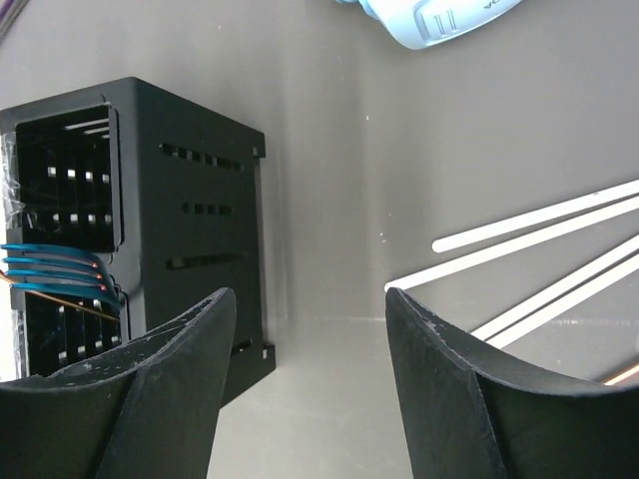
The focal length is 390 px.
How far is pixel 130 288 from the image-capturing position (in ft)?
0.636

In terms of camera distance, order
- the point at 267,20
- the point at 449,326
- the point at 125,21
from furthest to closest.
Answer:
1. the point at 125,21
2. the point at 267,20
3. the point at 449,326

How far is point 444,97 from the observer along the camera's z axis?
0.851 ft

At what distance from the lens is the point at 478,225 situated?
0.255m

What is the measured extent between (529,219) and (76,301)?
0.963 feet

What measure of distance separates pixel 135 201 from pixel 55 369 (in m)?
0.133

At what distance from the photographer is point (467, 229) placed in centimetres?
25.8

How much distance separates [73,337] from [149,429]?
0.223 metres

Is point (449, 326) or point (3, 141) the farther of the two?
point (3, 141)

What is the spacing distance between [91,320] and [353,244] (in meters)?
0.189

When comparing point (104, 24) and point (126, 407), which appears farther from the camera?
point (104, 24)

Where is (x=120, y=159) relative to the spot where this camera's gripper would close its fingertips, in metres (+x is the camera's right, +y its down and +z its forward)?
(-0.095, -0.062, 0.044)

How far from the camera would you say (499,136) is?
0.814 feet

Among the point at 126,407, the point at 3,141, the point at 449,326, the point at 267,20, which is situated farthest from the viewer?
the point at 267,20

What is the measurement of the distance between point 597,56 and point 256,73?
0.758 ft

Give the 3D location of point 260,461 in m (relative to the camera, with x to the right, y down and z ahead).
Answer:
(-0.050, 0.183, 0.324)

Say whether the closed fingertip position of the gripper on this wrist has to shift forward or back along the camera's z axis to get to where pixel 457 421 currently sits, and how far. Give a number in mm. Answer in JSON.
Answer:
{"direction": "back", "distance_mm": 73}

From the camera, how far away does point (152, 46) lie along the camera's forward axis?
1.140 feet

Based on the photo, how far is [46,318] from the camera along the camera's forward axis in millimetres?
236

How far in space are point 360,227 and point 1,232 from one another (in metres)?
0.227

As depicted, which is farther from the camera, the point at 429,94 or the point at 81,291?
the point at 429,94

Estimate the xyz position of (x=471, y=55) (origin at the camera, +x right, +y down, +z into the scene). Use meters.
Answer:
(0.099, -0.122, 0.252)

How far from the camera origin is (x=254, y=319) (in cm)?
28.5

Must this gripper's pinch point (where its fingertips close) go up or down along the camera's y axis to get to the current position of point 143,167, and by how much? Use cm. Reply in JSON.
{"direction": "up", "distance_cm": 5.8}

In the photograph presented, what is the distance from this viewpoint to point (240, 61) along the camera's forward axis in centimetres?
31.6

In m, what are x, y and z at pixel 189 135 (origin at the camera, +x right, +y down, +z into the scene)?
(-0.076, -0.062, 0.226)

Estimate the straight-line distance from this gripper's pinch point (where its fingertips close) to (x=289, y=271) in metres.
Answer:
0.159
